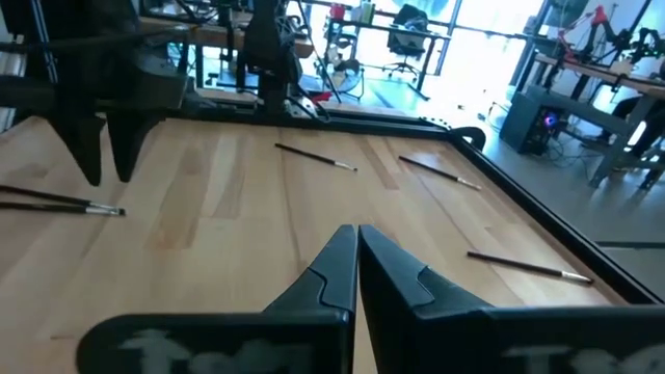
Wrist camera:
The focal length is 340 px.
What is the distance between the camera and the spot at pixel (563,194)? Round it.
Roughly 2.5 metres
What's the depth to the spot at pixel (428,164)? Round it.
Roughly 0.6 metres
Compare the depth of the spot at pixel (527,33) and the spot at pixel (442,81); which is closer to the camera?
The spot at pixel (527,33)
